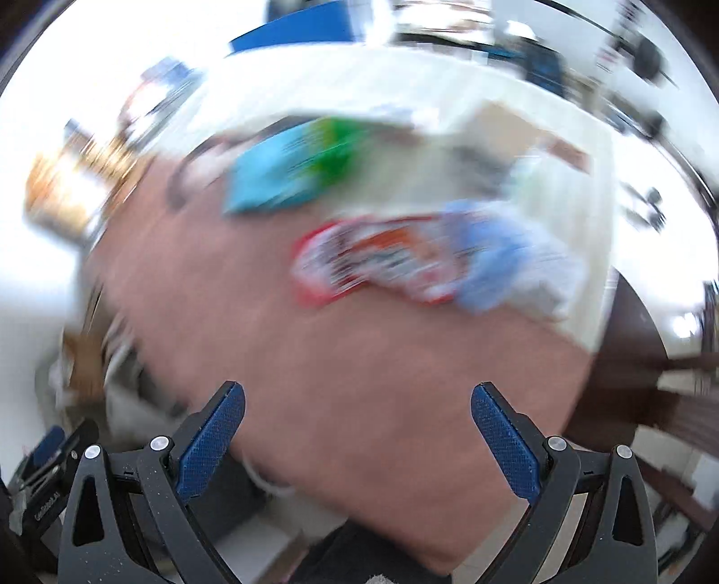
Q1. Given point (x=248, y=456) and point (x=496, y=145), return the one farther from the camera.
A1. point (x=248, y=456)

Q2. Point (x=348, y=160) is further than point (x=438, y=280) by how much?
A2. 1.6 inches

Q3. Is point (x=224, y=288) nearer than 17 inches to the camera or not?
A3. yes

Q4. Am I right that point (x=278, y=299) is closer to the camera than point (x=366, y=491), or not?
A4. no

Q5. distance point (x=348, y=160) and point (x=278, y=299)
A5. 6.8 inches

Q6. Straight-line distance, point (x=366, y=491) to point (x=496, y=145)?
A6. 13.7 inches

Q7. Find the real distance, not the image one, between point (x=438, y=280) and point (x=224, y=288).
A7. 9.5 inches

